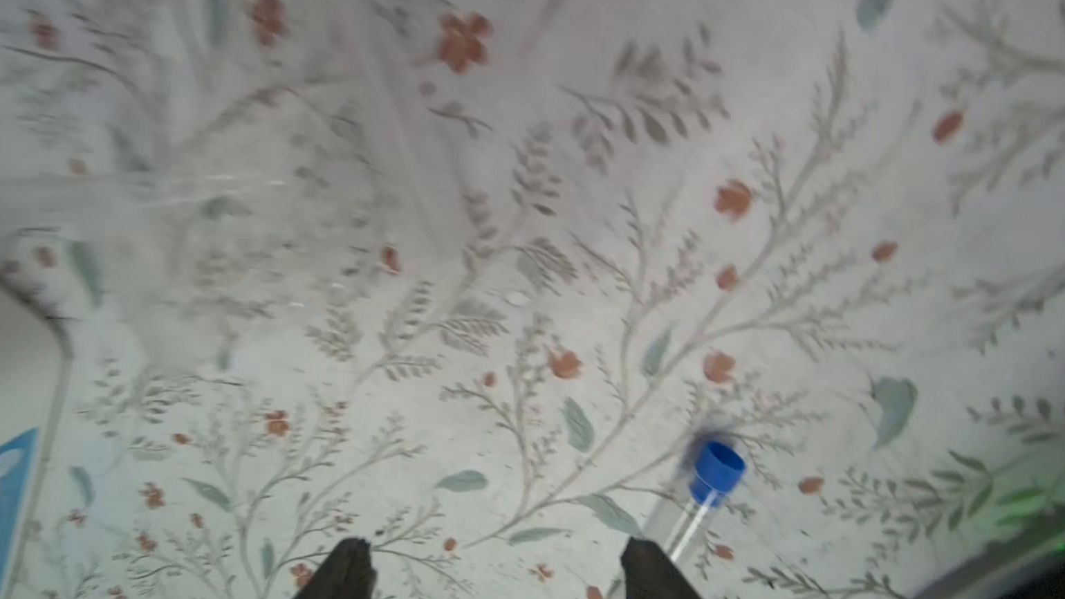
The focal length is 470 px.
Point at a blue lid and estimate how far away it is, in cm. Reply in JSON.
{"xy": [722, 467], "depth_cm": 16.7}
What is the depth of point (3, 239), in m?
0.231
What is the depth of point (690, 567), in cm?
19.8
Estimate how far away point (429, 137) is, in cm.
17.0
